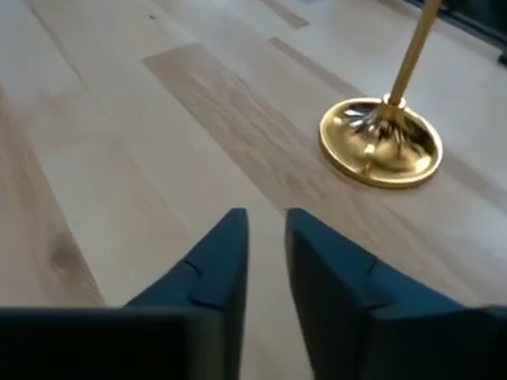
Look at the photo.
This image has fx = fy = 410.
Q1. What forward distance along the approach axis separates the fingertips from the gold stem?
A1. Approx. 81 mm

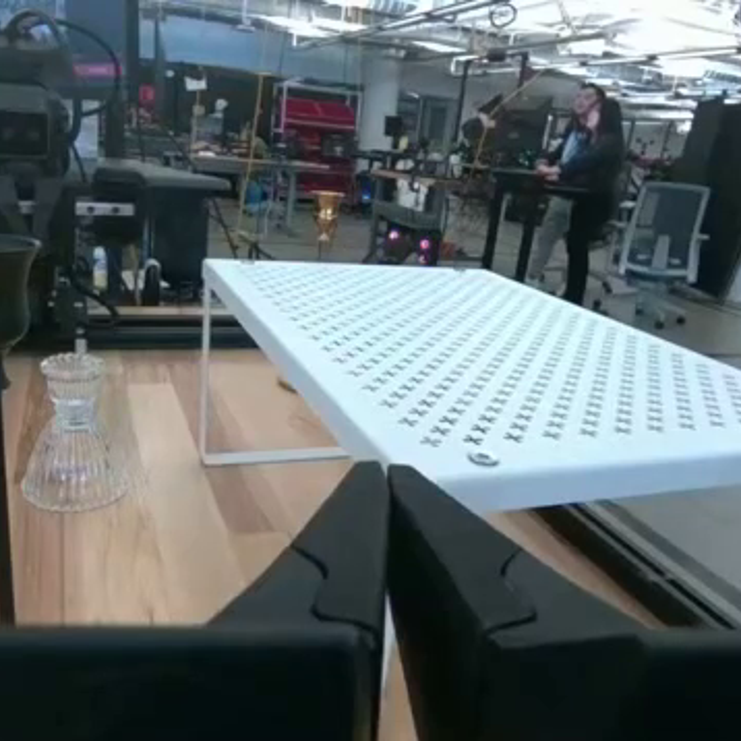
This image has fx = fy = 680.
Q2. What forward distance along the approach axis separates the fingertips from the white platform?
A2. Approx. 165 mm

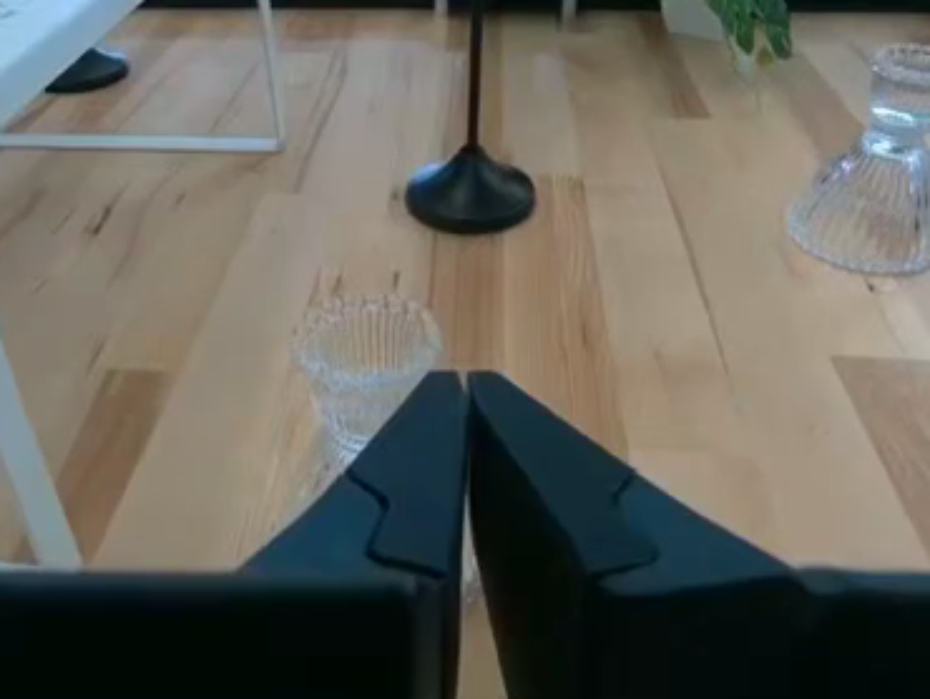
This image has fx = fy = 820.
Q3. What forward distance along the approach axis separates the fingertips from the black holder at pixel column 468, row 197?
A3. Approx. 322 mm

